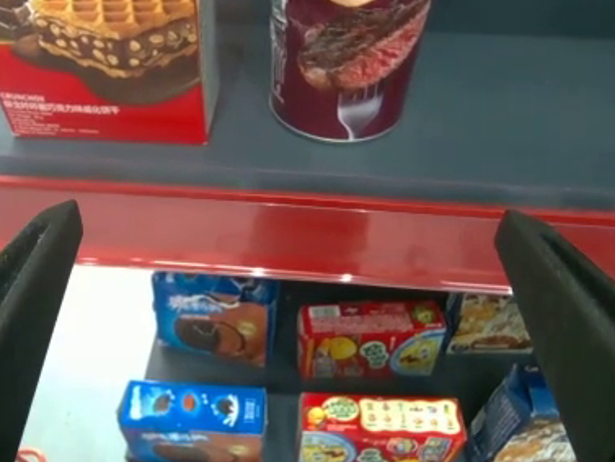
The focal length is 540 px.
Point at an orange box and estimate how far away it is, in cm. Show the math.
Pixel: (367, 433)
Opposite edges: (301, 430), (465, 437)
Apparent size = √((465 - 301)² + (437 - 430)²) = 164 px
Actual size ≈ 14.4 cm
Depth = focal length · actual size / apparent size = 540 · 14.4 / 164 = 47.4 cm
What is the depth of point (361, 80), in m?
0.220
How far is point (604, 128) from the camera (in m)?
0.250
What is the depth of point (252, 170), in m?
0.234
